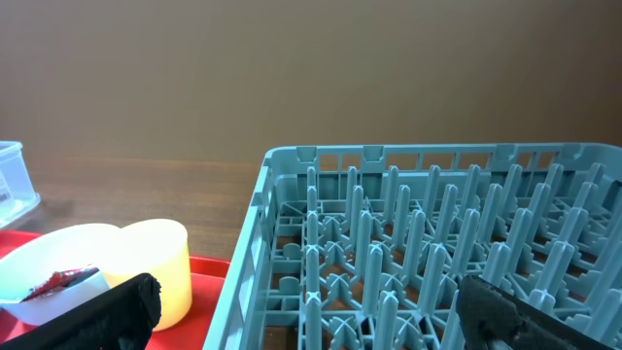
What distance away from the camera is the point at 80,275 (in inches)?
11.70

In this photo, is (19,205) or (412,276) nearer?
(412,276)

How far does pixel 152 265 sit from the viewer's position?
0.862 feet

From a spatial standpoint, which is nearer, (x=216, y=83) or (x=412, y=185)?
(x=412, y=185)

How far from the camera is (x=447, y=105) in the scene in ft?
1.871

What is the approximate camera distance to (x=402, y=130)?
0.599 metres

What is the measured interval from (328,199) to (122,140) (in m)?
0.493

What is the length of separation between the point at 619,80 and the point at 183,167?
799mm

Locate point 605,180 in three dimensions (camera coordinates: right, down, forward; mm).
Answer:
(416, 9, 436)

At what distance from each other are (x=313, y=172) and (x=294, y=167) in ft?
0.094

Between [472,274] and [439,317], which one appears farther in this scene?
[472,274]

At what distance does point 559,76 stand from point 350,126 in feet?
1.183

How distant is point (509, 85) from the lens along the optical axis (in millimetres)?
543

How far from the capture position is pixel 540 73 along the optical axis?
20.82 inches

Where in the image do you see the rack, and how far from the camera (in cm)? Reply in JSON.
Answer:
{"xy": [438, 224], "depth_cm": 38.0}

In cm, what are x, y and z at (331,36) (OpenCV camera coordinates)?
(4.2, -23.8, 54.4)

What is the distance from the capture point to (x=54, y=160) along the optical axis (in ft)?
2.278

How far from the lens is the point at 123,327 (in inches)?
3.08
